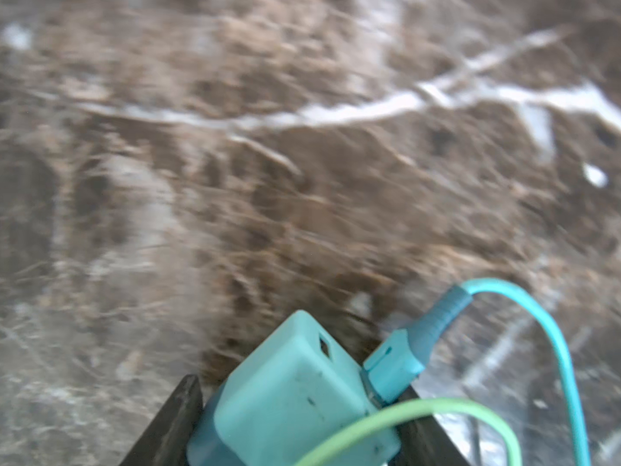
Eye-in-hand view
**Question:** If you measured straight from the spot at column 9, row 231 to the spot at column 308, row 44 with a ruler, what would you get? No need to be exact.
**Answer:** ~117 mm

**Question:** Estimate depth: the spot at column 9, row 231. No need to be exact.
**Answer:** ~93 mm

**Question:** Please report the distance between the lens and the spot at column 74, row 246. No need to be exact.
**Answer:** ~94 mm

**Question:** What's the range from the camera to the spot at column 592, row 58? No need to be exact.
**Answer:** ~94 mm

**Question:** what depth is the spot at column 394, row 104 at
No need to be exact.
**Answer:** ~93 mm

**Question:** From where this photo was taken, how far away is the spot at column 540, row 323? No need to be exact.
**Answer:** ~103 mm

**Question:** Give the 3D distance separating the spot at column 51, row 217 and the spot at column 394, row 104. No need to be exact.
**Answer:** ~119 mm

**Question:** How far into the scene is the spot at column 51, row 217, counting from the camera? No need to be exact.
**Answer:** ~93 mm

